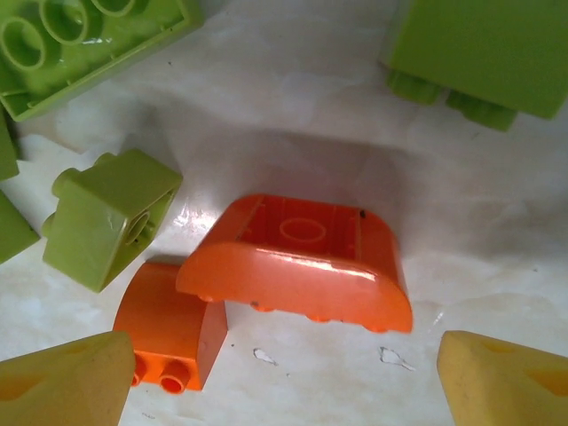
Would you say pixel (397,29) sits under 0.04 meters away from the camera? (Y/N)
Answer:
N
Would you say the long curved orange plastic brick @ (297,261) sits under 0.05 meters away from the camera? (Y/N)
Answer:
N
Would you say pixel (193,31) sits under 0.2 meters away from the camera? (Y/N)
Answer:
Y
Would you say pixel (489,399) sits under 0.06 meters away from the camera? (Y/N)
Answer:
N
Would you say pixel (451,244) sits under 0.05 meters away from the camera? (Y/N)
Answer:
N
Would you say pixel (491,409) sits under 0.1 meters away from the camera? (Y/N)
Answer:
Y
